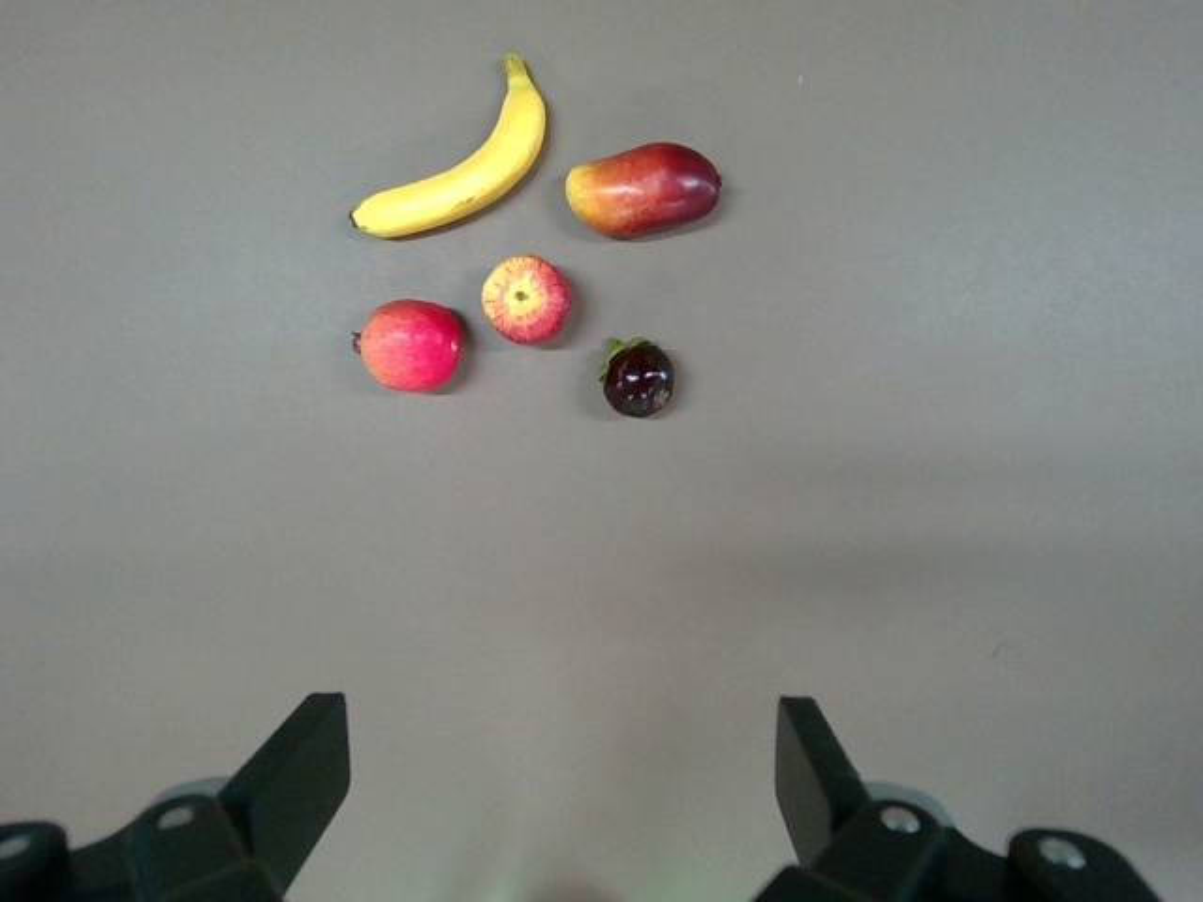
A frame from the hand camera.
The width across the apple @ (529, 299) works out to 6.8 cm.
distance from the red-and-yellow mango-like fruit @ (643, 190) to the yellow banana @ (461, 173) is roughly 14.8 cm
The real-world width of the smooth pink-red fruit @ (412, 344) is close to 8.4 cm.
For the dark purple fruit @ (640, 378), the width is 5.9 cm.
